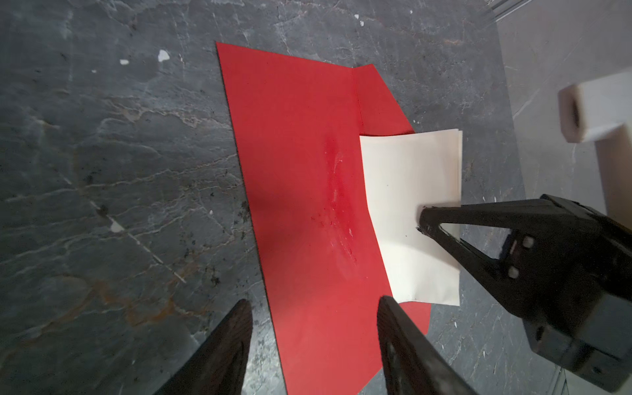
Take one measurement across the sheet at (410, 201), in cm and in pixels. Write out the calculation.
Actual size ~ 13.1 cm
Edge pixels: (410, 134), (410, 300)
Apparent size = 300 - 134 = 166 px
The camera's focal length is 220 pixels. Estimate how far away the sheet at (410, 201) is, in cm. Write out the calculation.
Distance = focal length * actual size / apparent size = 220 * 13.1 / 166 = 17.4 cm
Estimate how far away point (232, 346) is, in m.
0.071
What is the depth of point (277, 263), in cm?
12.9
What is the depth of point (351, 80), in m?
0.185
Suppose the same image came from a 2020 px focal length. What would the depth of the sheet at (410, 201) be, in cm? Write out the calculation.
Distance = focal length * actual size / apparent size = 2020 * 13.1 / 166 = 159.4 cm
